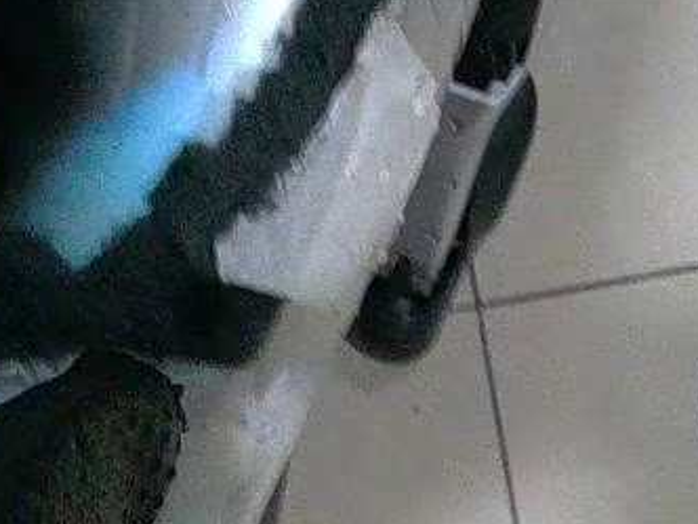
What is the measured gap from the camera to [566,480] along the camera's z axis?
1.683 feet

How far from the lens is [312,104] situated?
0.11 meters

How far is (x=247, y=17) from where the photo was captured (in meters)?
0.10

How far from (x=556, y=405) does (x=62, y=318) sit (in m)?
0.45

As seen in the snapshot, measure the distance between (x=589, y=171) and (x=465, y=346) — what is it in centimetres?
13.1

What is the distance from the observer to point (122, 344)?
0.10 metres

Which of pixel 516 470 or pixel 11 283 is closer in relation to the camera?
pixel 11 283

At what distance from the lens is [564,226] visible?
52.5cm

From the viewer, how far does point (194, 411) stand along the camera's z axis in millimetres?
107

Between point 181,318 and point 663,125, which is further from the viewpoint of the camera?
point 663,125

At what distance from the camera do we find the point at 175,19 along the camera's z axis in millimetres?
104

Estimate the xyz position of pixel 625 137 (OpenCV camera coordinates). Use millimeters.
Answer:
(167, -75, 514)

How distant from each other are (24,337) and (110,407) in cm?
2.4

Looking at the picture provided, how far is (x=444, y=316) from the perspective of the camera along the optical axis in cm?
51.5

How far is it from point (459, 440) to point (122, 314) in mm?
446

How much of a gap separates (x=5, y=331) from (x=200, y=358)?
0.90 inches

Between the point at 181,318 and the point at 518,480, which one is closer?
the point at 181,318

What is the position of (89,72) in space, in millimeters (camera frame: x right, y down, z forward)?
(-31, -22, 104)

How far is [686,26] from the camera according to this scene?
1.611ft

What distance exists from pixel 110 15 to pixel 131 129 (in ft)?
0.05

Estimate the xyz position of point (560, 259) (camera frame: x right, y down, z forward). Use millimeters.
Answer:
(131, -1, 525)
